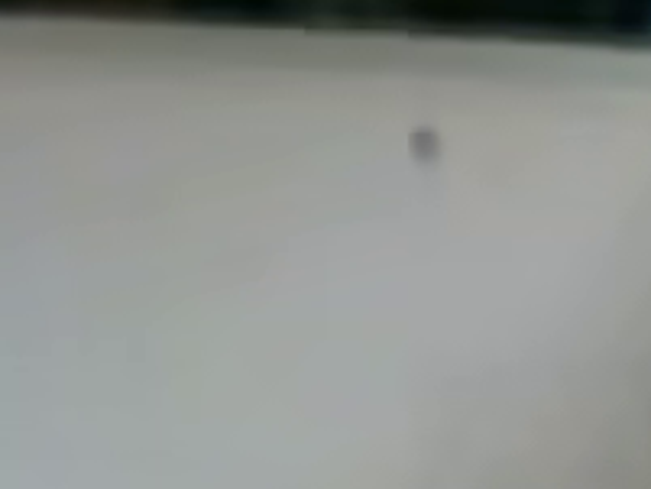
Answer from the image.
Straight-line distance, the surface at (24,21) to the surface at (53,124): 0.054m.
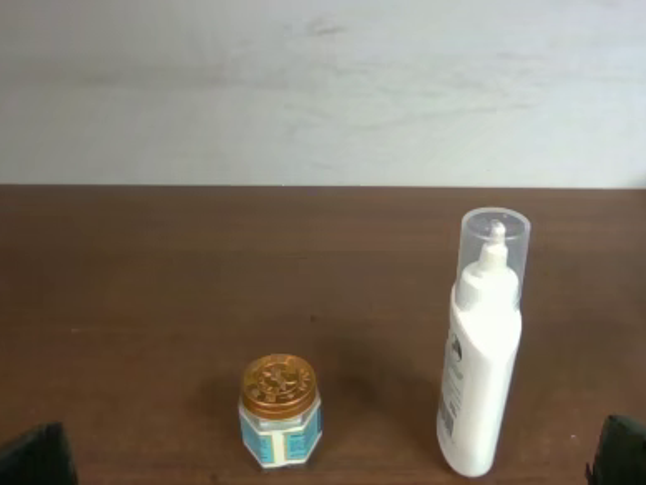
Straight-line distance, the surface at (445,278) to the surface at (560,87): 0.266m.
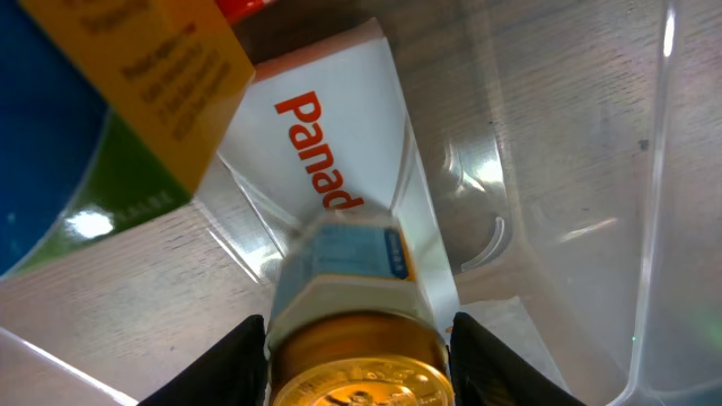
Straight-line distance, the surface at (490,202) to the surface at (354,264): 0.084m.
